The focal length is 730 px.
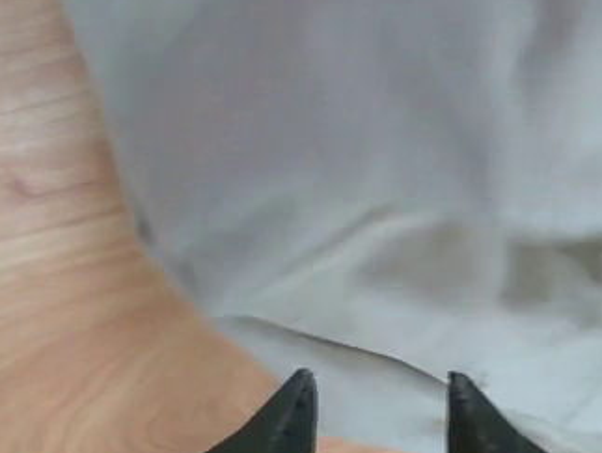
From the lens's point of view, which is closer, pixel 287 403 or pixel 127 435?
pixel 287 403

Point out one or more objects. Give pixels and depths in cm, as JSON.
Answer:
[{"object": "tan shirt", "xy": [392, 120], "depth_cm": 19.7}]

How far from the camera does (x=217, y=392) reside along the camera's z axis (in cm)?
25.0

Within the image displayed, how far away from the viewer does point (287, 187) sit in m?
0.198

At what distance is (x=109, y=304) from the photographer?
0.760 ft

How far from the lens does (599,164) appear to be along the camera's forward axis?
205 millimetres

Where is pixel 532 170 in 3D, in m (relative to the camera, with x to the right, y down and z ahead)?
(0.066, -0.016, 0.203)

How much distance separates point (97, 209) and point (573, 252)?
150mm

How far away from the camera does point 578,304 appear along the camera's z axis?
22.5 cm

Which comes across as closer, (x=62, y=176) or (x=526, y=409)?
(x=62, y=176)

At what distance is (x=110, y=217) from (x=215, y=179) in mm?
40

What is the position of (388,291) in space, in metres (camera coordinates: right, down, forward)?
(0.026, 0.019, 0.215)

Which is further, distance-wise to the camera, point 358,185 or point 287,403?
point 358,185

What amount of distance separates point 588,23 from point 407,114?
0.052 meters

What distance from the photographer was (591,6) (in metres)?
0.186

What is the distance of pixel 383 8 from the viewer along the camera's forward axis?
0.634ft

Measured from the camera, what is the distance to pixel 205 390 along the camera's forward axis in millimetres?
249

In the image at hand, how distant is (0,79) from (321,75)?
0.084 meters
